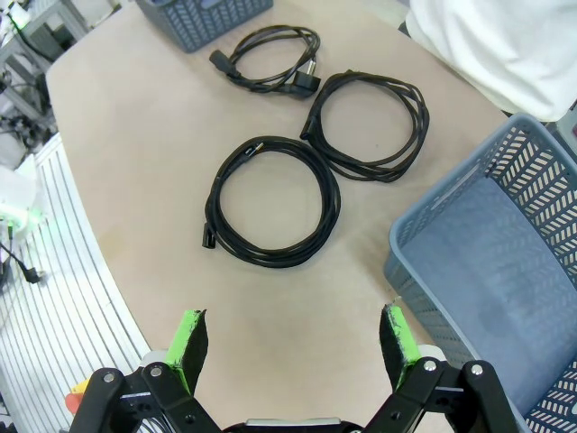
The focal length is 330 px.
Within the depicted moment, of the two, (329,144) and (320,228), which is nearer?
(320,228)

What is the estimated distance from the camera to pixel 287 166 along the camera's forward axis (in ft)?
1.375

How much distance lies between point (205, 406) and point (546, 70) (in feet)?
2.050

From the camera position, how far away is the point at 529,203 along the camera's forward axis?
0.329 meters

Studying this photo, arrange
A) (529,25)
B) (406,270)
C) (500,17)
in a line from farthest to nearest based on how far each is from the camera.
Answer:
1. (500,17)
2. (529,25)
3. (406,270)

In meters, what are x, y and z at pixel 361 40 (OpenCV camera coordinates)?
(0.122, -0.305, 0.476)

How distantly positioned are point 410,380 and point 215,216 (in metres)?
0.341

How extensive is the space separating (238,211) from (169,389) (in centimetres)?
33.4

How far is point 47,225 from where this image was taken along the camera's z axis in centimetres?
62.2

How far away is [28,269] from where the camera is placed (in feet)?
1.970

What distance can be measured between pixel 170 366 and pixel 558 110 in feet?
1.783

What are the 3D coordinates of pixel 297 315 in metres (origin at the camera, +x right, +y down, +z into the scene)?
(0.011, 0.104, 0.360)

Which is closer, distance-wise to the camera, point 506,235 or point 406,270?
point 406,270

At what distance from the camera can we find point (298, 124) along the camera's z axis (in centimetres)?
43.7

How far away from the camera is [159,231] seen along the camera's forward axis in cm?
41.7

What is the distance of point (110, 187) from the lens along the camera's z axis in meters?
0.453

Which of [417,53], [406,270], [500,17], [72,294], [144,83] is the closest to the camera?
[406,270]

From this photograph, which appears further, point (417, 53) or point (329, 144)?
point (417, 53)

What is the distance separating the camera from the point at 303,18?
1.682ft

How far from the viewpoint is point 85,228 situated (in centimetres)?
59.5

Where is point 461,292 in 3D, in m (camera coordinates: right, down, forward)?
(0.202, 0.081, 0.338)

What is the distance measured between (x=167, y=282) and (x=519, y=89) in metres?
0.561
